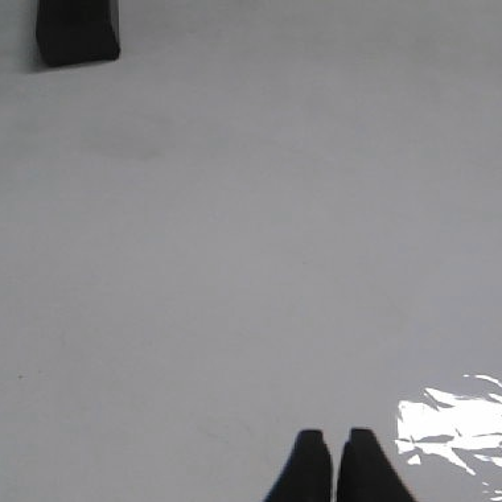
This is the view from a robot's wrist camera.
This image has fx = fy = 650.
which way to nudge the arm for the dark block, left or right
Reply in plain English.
The lateral correction needed for the dark block is to the left.
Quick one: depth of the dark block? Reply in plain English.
From the lens, the dark block is about 41.6 cm away.
